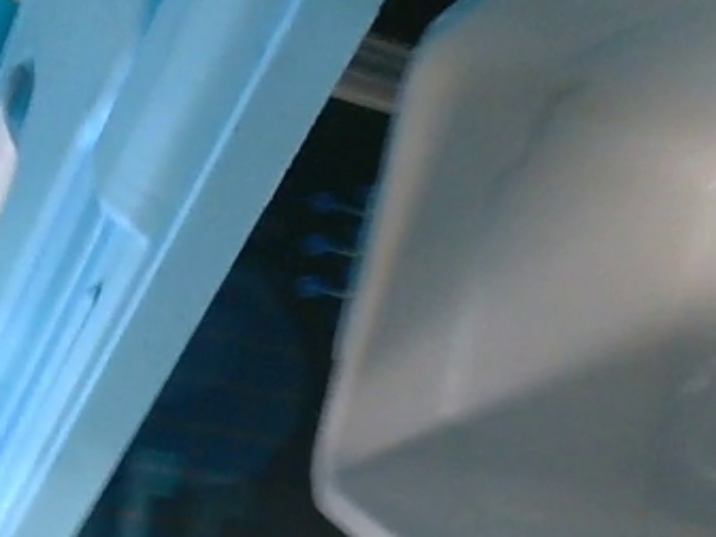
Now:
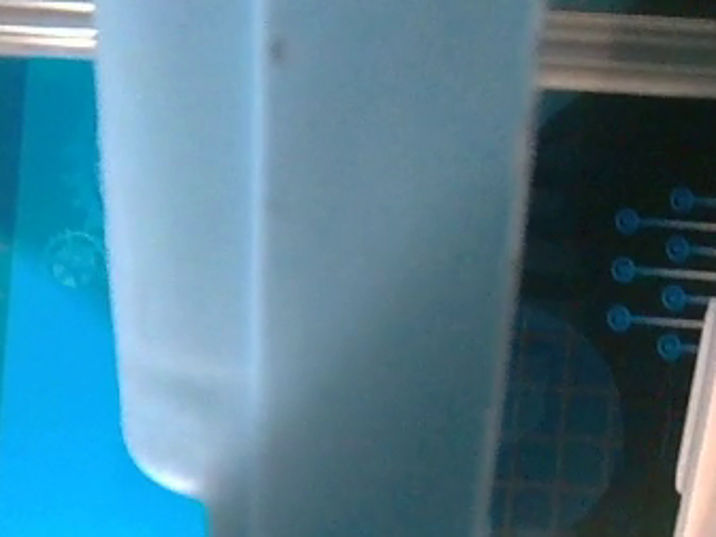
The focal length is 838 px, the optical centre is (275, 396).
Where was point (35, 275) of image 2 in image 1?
out of view
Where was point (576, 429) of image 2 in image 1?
[264, 383]
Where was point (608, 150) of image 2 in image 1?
[311, 140]
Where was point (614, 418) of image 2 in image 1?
[299, 377]
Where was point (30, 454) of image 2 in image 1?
out of view
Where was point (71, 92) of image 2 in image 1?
out of view
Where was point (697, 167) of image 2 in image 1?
hidden
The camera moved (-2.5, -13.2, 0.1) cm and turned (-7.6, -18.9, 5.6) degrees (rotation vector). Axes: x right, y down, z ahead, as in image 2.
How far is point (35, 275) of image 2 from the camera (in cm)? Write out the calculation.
Match in image 1: out of view, so can't triangulate
Depth by eye ≈ 64.7 cm
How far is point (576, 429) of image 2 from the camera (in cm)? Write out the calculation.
Match in image 1: (264, 383)
Lens distortion: small
Without the rotation = (264, 383) rotated by (7.6, 18.9, -5.6) degrees = (544, 253)
Parallax in y = 253 - 429 = -176 px
Pixels from centre = 253 - 396 = -143 px
Depth = (focal length × move down - pixels from centre × move ahead) / parallax = (838 × (-13.2) - (-143) × 0.1) / (-176) = (-11061.6 - (-14.3)) / (-176) = -11047.3 / (-176) = 62.8 cm
